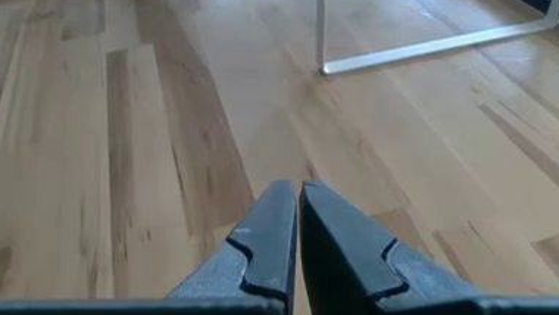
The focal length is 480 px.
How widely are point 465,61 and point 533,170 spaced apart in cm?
12.7

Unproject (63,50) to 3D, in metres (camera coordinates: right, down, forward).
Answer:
(-0.206, -0.102, 0.438)

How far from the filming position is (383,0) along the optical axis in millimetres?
490

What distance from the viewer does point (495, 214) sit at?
28.6 centimetres

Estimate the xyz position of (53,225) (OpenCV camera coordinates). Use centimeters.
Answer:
(-13.7, 4.2, 28.7)

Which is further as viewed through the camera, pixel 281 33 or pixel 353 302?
pixel 281 33

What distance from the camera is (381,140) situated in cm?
33.4

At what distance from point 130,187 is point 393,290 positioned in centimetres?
27.1

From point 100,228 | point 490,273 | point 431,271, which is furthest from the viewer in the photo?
point 100,228

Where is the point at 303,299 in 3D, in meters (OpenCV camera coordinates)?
(0.012, 0.072, 0.251)

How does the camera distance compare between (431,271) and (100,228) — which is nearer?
(431,271)

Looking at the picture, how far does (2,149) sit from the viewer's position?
1.112 ft

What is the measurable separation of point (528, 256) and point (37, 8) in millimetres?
522

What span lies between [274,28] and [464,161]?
0.737 feet

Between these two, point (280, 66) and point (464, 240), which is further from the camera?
point (280, 66)

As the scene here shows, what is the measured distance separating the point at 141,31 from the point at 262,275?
17.31 inches

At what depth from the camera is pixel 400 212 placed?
0.29 metres

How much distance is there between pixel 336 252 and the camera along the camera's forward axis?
0.248ft

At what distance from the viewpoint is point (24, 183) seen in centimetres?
31.4

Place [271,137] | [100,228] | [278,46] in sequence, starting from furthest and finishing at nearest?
[278,46] > [271,137] > [100,228]

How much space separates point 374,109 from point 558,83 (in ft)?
0.48

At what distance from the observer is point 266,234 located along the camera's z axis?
78mm

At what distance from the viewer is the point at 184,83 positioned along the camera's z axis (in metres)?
0.39
